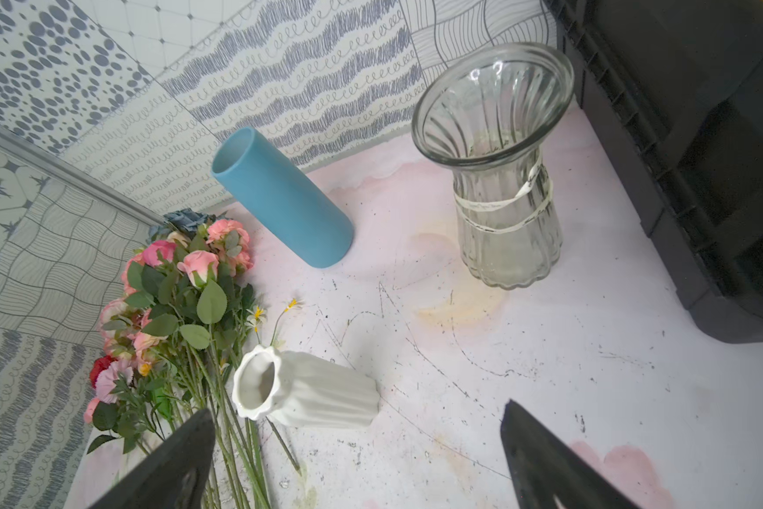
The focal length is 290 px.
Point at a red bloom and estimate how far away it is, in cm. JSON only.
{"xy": [102, 362], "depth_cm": 60.1}
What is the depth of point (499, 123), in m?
0.230
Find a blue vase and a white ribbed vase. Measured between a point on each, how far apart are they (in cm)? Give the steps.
Blue vase: pixel (260, 177), depth ~ 34.1 cm
White ribbed vase: pixel (293, 387), depth ~ 23.4 cm
Offset across the image ~ 19.1 cm
Depth offset = 34.1 - 23.4 = 10.7 cm
Total distance = sqrt(offset across the image**2 + depth offset**2) = sqrt(19.1**2 + 10.7**2) = 21.9 cm
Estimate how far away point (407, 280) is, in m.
0.407
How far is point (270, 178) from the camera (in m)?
0.350
